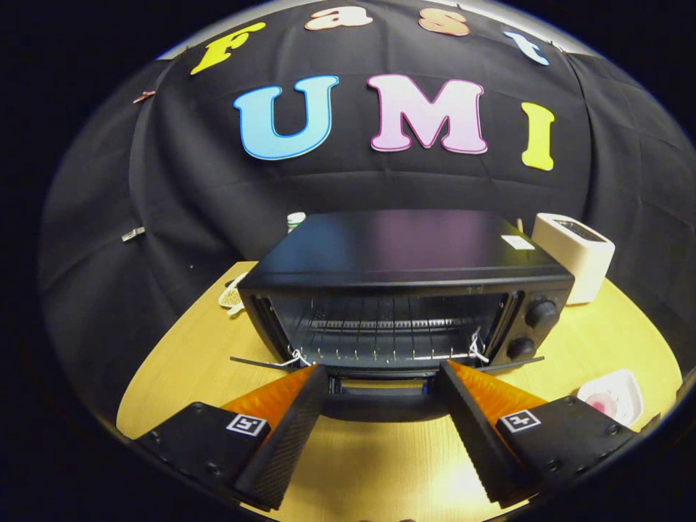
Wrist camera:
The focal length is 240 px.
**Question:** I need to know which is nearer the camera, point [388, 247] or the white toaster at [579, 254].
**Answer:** point [388, 247]

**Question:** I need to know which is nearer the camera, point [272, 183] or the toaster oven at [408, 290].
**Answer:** the toaster oven at [408, 290]

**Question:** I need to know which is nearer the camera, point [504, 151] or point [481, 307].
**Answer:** point [481, 307]

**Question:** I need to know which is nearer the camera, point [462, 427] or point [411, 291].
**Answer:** point [462, 427]

